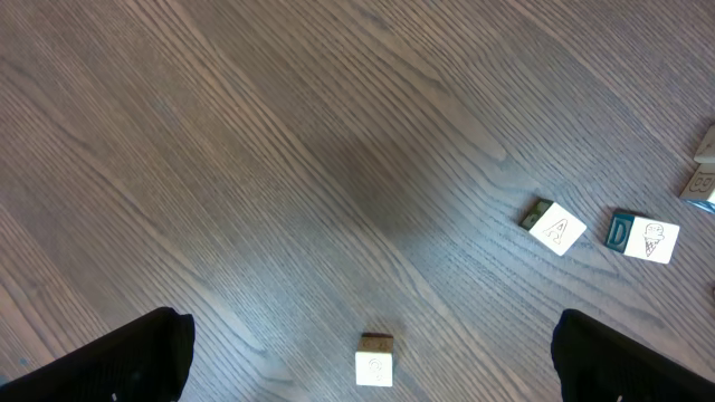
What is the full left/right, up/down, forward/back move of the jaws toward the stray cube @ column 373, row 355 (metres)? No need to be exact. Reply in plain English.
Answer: Move the gripper 0.01 m to the right, 0.18 m down and 0.14 m forward.
